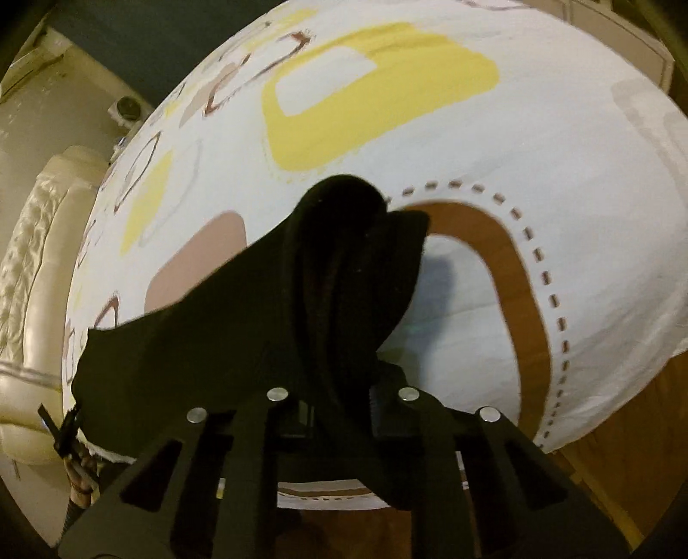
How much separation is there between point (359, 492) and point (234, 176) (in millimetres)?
242

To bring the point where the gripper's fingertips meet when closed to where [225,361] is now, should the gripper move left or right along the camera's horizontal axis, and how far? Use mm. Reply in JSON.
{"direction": "left", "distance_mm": 71}

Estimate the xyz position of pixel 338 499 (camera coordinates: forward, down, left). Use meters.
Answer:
(0.093, 0.104, 0.003)

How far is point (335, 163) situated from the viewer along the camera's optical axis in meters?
0.153

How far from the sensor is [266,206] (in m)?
0.171

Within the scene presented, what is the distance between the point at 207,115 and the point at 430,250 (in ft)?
1.362

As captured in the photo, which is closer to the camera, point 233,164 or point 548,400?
point 548,400

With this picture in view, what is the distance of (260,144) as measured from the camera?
202 millimetres

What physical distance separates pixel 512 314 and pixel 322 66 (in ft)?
0.911

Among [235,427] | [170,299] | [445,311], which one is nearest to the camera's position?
[235,427]

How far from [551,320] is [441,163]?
9.1 centimetres

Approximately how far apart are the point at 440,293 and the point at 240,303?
0.348ft

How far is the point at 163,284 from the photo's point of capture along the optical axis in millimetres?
218

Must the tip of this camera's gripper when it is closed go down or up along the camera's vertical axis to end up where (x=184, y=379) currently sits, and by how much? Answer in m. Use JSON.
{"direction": "down", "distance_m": 0.032}

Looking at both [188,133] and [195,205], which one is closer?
[195,205]

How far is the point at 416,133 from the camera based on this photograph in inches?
5.24

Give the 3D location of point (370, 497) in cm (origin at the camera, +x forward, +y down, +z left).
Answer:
(8.7, 9.7, -1.1)

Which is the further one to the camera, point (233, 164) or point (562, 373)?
point (233, 164)

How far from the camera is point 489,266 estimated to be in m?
0.099

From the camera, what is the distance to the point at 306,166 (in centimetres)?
16.5

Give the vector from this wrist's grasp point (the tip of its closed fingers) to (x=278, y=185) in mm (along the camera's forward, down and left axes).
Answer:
(43, -102, 47)

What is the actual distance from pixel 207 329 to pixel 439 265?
0.139 m

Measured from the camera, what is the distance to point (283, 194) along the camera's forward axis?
16.6cm

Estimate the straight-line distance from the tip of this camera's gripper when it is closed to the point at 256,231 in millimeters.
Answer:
99

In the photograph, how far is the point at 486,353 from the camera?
3.57 inches

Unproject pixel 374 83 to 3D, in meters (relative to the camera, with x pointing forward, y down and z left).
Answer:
(0.164, -0.152, -0.023)

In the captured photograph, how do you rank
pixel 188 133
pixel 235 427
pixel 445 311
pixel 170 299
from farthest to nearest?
pixel 188 133
pixel 170 299
pixel 445 311
pixel 235 427
